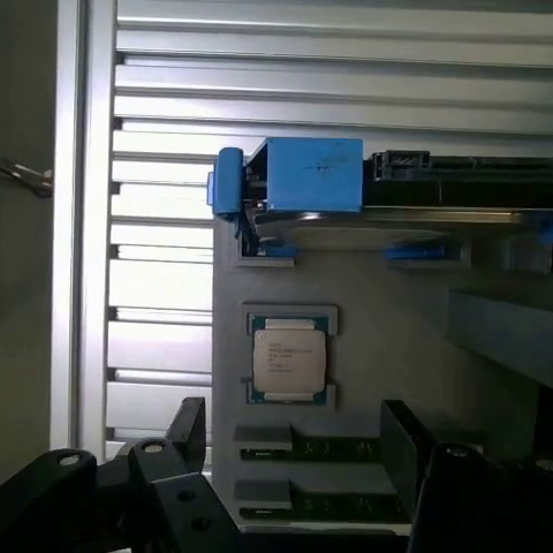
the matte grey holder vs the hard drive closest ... The hard drive
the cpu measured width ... 4 centimetres
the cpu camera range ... 27 centimetres
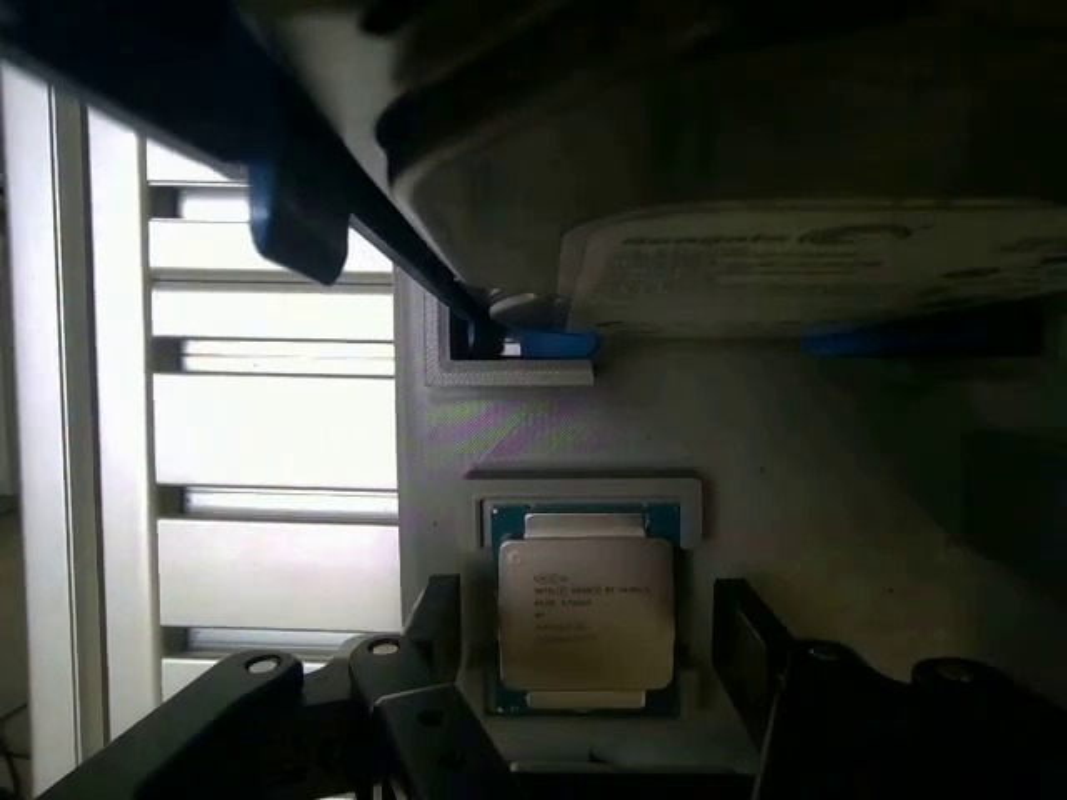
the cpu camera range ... 16 centimetres
